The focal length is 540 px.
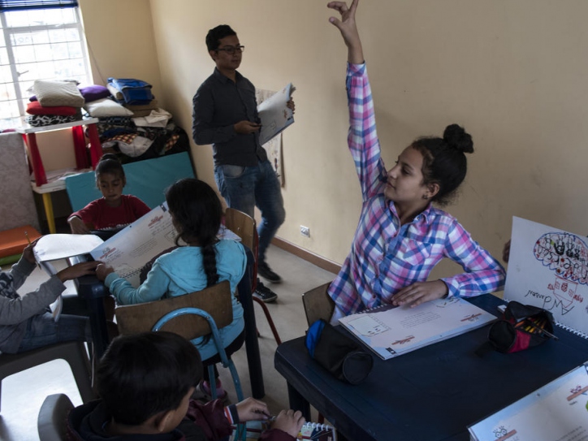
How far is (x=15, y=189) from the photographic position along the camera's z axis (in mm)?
4570

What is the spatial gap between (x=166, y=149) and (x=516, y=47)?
138 inches

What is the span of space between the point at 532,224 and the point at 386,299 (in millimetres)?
486

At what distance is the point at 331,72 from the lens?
3211 mm

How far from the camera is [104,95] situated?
16.1 ft

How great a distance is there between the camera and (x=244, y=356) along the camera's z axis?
9.12 feet

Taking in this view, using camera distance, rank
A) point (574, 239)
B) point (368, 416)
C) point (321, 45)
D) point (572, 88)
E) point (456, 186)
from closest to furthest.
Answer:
1. point (368, 416)
2. point (574, 239)
3. point (456, 186)
4. point (572, 88)
5. point (321, 45)

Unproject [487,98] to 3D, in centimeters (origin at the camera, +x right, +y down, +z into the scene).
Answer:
(85, -53, 232)

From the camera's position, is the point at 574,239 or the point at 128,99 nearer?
the point at 574,239

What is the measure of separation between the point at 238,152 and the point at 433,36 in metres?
1.30

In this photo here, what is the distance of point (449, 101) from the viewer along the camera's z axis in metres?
2.50

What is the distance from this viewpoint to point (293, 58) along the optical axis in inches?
138

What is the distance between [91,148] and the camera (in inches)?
184

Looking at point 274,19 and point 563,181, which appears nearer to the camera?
point 563,181

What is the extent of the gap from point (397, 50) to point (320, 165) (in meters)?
1.02

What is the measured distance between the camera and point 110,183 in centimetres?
265

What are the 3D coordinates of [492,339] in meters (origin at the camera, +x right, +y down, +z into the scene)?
(0.46, 0.28, 1.24)

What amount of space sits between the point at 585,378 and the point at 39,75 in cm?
511

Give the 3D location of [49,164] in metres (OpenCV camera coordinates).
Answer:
(-2.17, -0.50, 4.90)

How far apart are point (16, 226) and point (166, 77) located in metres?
1.89

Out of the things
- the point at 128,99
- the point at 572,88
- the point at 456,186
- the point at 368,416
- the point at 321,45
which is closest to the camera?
the point at 368,416

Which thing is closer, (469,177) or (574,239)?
(574,239)

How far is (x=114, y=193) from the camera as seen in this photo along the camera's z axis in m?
2.69
